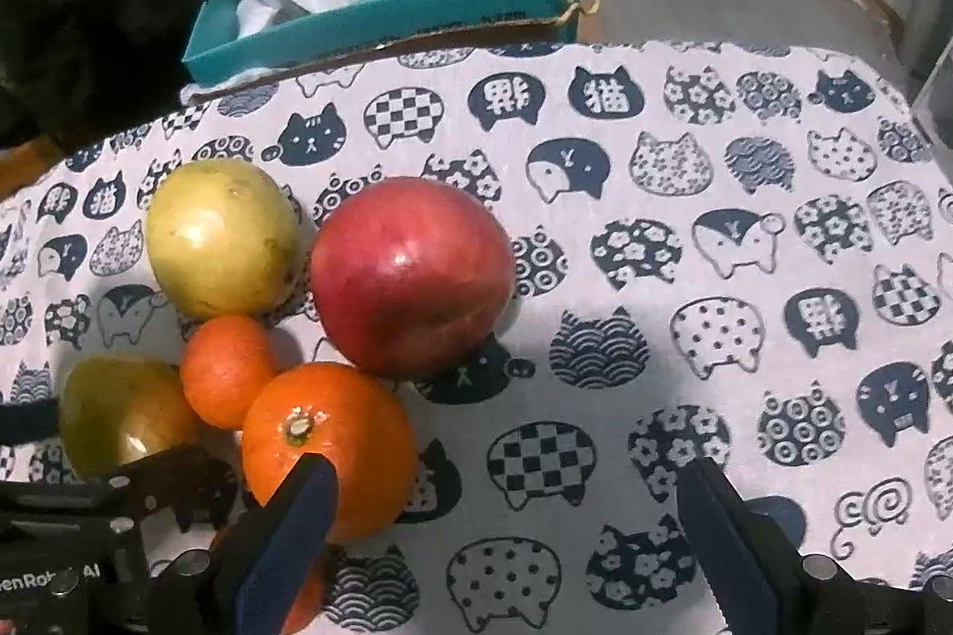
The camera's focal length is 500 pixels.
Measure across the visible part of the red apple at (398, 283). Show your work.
Actual size ≈ 6.7 cm
Endpoints: (333, 343), (483, 207)
Apparent size = sqrt((483 - 333)^2 + (343 - 207)^2) = 202 px
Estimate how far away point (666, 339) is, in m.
0.201
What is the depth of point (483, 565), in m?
0.170
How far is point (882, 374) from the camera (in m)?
0.176
